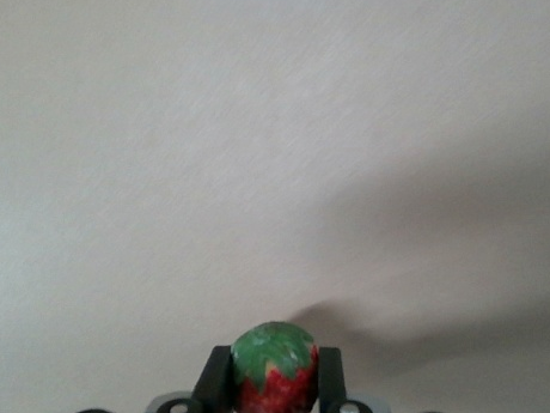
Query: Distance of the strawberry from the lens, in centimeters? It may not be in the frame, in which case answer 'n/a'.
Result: about 13.8cm
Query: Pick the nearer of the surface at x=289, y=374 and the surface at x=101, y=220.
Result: the surface at x=289, y=374
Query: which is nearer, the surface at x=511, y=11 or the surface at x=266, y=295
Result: the surface at x=511, y=11
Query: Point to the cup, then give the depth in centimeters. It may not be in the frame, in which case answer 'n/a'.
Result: n/a
